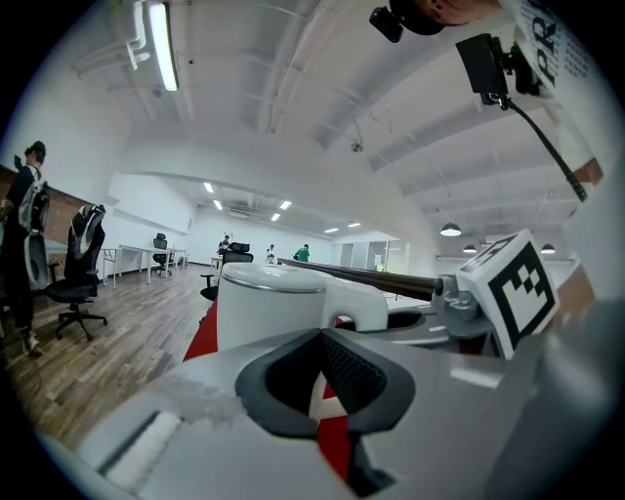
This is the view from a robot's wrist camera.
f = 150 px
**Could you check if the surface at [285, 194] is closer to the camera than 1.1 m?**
No.

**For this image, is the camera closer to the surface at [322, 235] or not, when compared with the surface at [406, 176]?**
No.

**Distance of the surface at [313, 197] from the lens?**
2.55 m or so.

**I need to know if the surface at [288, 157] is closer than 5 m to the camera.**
Yes.

